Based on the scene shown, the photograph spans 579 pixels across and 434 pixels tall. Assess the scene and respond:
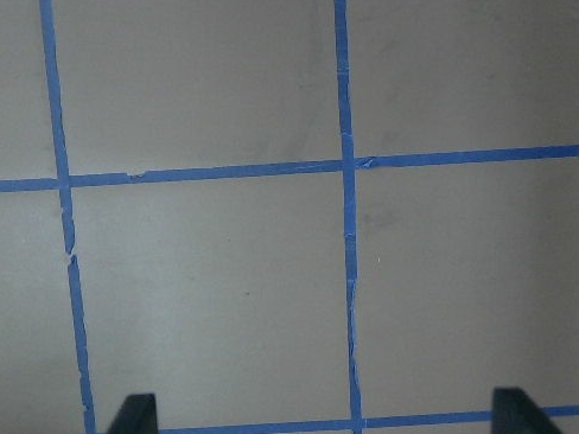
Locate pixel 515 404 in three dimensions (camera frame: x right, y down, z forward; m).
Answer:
(0.055, 0.046, 0.135)

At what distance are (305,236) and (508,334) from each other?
0.663 feet

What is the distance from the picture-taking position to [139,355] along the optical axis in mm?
490

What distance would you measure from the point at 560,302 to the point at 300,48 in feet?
1.042

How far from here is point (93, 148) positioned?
0.459 meters

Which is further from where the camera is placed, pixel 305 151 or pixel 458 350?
pixel 458 350

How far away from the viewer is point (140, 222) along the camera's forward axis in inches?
18.53

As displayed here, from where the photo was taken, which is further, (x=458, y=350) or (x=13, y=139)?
(x=458, y=350)

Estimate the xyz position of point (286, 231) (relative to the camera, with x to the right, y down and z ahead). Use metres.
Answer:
(-0.003, 0.013, 0.475)

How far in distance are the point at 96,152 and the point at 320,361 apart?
0.267 m

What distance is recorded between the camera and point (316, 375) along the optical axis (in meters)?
0.497

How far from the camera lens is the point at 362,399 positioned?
0.502 meters

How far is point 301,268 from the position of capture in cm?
48.1

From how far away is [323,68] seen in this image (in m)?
0.453

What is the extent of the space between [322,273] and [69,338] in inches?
9.08

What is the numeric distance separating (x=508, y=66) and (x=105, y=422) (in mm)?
469

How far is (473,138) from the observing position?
0.466 meters

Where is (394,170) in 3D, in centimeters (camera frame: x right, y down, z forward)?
(8.9, -4.0, 46.9)

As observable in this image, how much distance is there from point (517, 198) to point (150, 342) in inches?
13.54

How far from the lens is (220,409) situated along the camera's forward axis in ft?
1.642

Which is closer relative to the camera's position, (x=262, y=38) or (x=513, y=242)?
(x=262, y=38)
